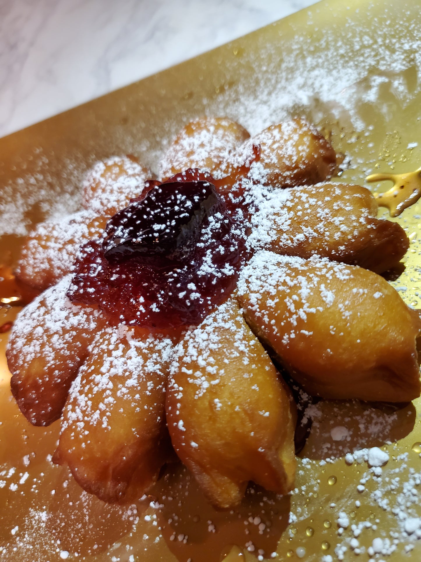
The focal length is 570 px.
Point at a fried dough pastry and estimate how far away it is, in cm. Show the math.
Pixel: (230, 411)
Edge pixels: (210, 316), (240, 500)
Span in the image = √((240 − 210)² + (500 − 316)²) = 186 px
Actual span ≈ 5.4 cm
Depth = focal length × actual span ÷ span in the image = 570 × 5.4 ÷ 186 = 16.5 cm
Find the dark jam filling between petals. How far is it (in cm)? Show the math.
Pixel: (164, 255)
Edge pixels: (75, 301), (229, 215)
Span in the image = √((229 − 75)² + (301 − 215)²) = 176 px
Actual span ≈ 5.6 cm
Depth = focal length × actual span ÷ span in the image = 570 × 5.6 ÷ 176 = 18.1 cm
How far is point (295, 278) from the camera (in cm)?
17.1
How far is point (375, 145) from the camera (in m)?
0.224
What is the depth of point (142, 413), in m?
0.174
